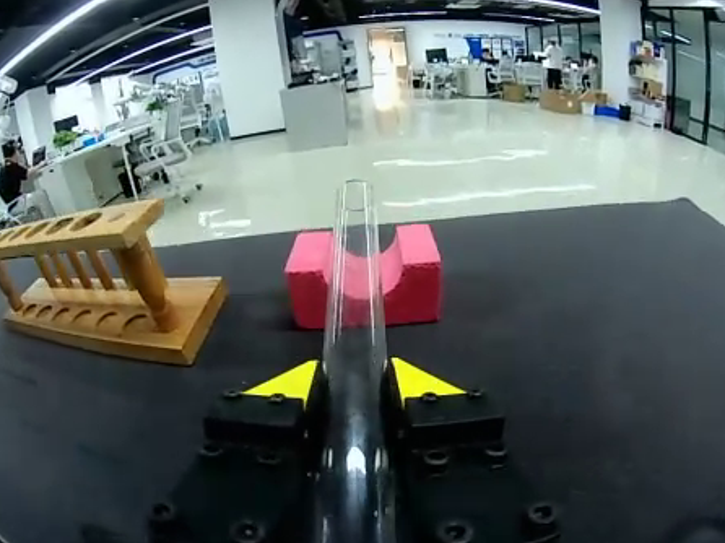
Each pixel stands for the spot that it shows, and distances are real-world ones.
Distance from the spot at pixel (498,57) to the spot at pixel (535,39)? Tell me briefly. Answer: Close to 0.9 m.
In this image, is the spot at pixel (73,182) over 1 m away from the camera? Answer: Yes
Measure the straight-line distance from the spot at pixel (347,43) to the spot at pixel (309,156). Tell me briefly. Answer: ~2.8 m
